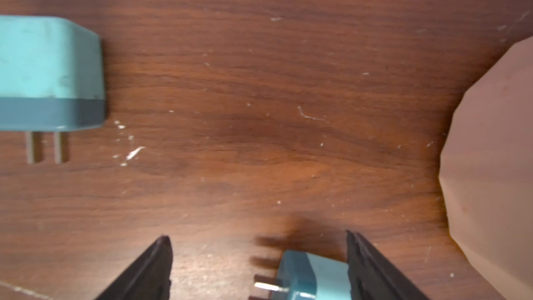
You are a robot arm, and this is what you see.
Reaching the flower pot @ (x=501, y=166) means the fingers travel 111 millimeters to the right, 29 millimeters up and 20 millimeters forward.
